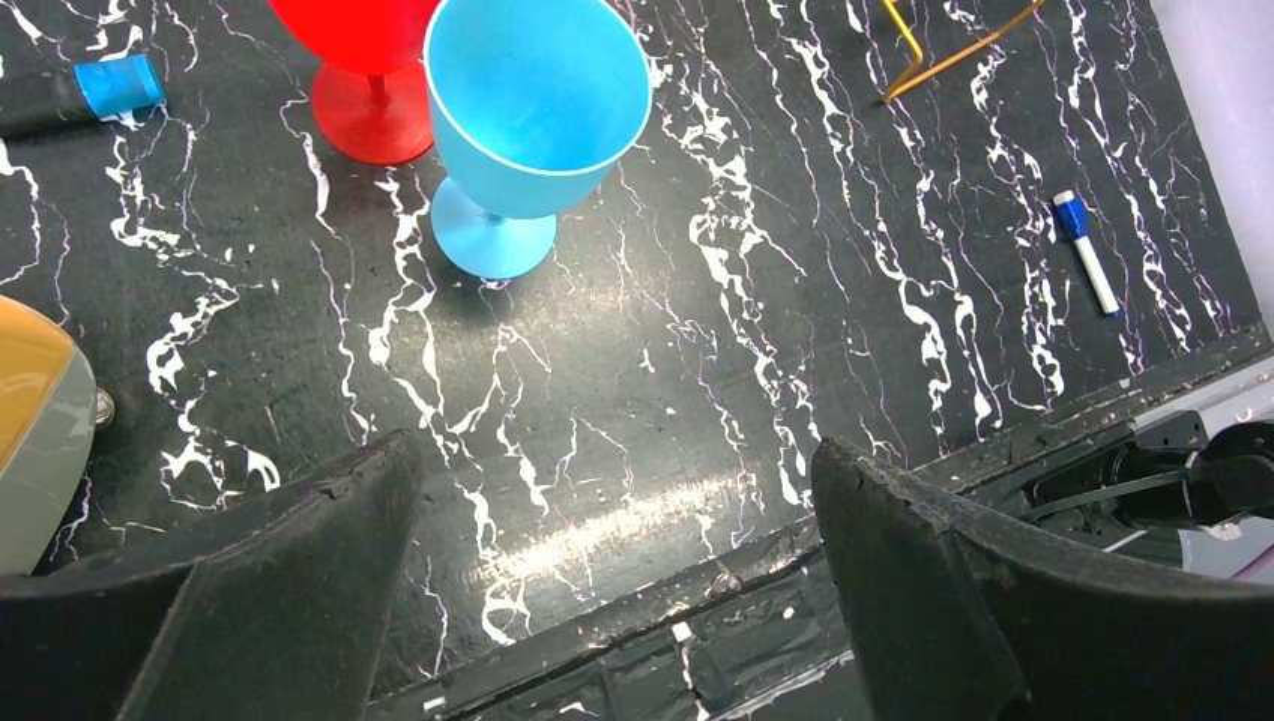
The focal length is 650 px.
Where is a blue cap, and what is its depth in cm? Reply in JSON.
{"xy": [117, 81], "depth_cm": 32.9}
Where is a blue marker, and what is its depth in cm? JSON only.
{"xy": [1073, 217], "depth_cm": 52.7}
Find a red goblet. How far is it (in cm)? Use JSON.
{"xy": [368, 98], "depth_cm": 37.7}
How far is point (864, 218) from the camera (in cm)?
47.8
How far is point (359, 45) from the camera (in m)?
0.258
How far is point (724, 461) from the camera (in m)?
0.422
